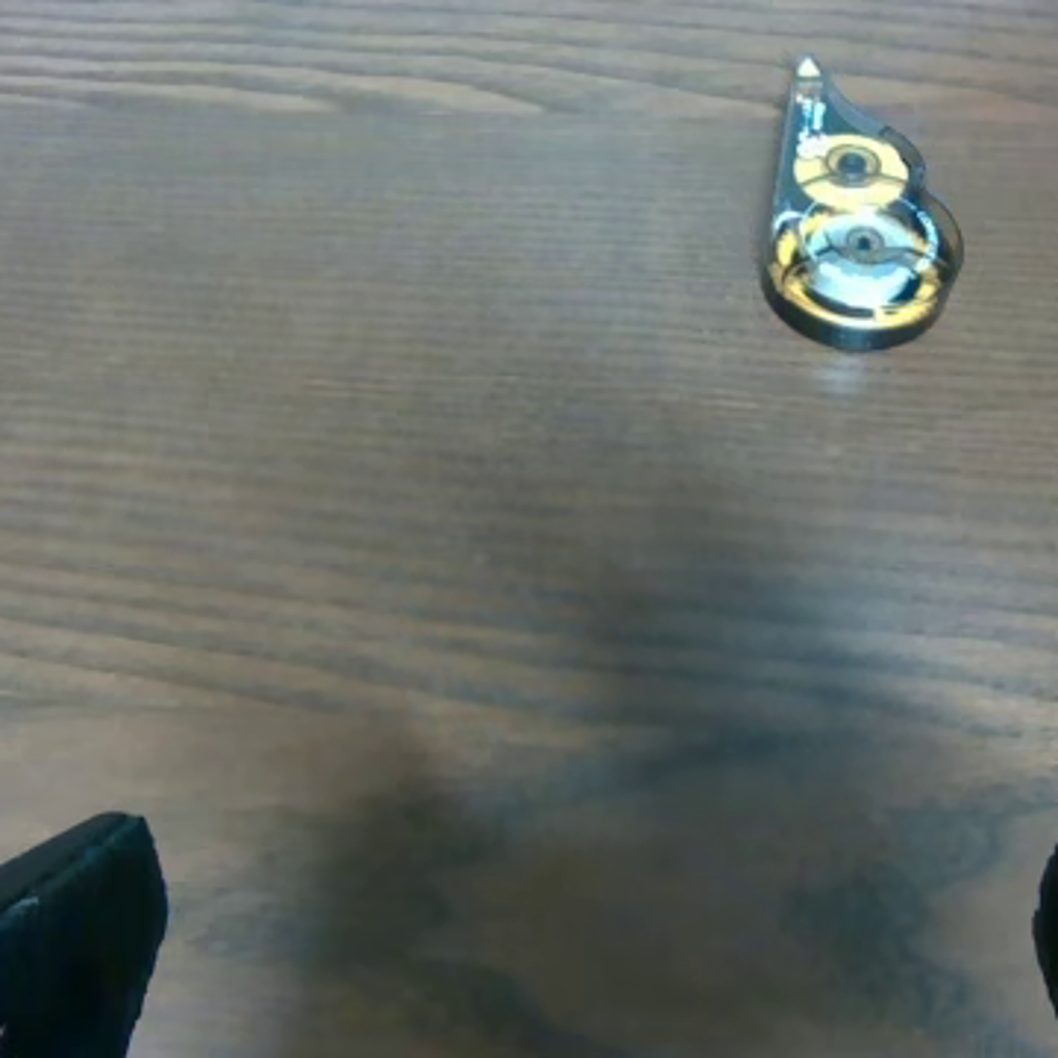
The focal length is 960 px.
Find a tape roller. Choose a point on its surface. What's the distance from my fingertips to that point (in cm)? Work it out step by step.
Where the fingertips would meet: at (584, 868), depth ≈ 9.5 cm
Tape roller: at (862, 260), depth ≈ 22.7 cm
Ahead = object depth - fingertip depth = 22.7 - 9.5 = 13.2 cm
Right of the fingertips ≈ 6.5 cm
Down from the fingertips ≈ -9.8 cm
Total distance = √(ahead² + right² + down²) = √(13.2² + 6.5² + (-9.8)²) = 17.7 cm
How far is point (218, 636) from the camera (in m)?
0.197
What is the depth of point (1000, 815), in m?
0.176
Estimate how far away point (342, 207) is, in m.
0.258
